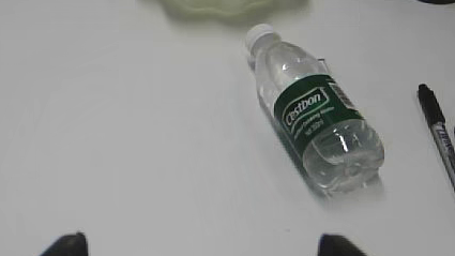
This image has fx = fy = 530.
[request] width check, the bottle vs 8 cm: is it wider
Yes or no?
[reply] No
